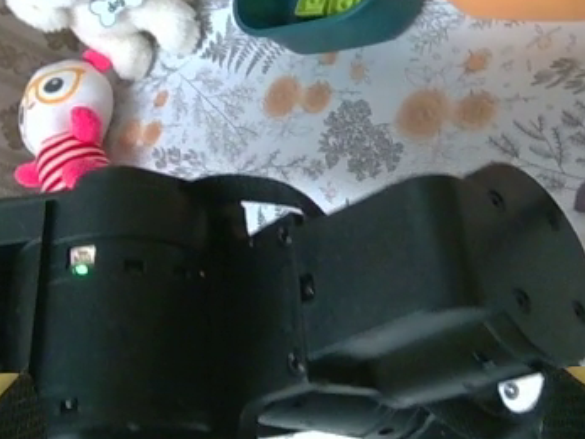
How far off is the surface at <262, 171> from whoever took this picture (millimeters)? 570 mm
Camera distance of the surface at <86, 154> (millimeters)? 665 mm
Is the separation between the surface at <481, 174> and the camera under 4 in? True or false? false
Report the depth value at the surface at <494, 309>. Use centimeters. 15.4 cm
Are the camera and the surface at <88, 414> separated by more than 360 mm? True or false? false
